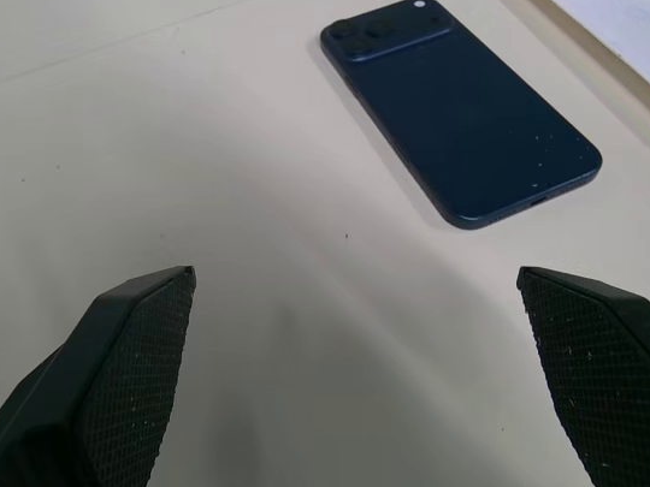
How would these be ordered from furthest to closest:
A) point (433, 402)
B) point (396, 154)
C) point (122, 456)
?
point (396, 154) → point (433, 402) → point (122, 456)

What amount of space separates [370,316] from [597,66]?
185 mm

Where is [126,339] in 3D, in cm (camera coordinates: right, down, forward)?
(-2.9, 1.4, 6.8)

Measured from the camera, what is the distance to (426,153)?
0.208m

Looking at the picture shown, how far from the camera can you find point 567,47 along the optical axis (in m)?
0.254

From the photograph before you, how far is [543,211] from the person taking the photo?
19.9 cm

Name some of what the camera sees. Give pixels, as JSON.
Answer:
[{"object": "phone", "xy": [458, 107]}]

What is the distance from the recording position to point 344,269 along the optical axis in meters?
0.188

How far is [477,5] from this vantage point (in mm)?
281

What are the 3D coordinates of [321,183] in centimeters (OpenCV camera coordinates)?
(-0.1, -2.7, 21.5)

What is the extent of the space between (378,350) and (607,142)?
14.7 cm

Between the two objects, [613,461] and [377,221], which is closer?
[613,461]

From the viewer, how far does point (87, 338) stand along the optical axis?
66 mm

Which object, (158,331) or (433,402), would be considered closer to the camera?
(158,331)

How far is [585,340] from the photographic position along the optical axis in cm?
8.0

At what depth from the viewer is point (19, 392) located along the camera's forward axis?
0.060 meters

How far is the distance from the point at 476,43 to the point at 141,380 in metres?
0.241
